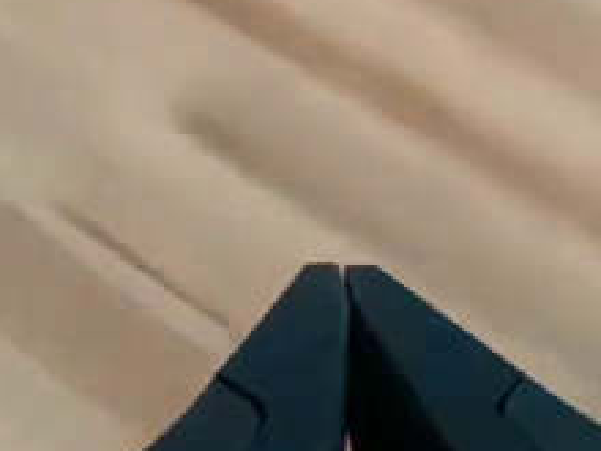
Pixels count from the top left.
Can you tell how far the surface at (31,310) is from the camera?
30.5cm
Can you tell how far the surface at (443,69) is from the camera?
31.8cm
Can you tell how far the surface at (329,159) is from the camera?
31.3cm
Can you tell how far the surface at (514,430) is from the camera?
6.7cm
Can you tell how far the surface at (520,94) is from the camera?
31.6cm
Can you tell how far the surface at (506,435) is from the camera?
6.6cm
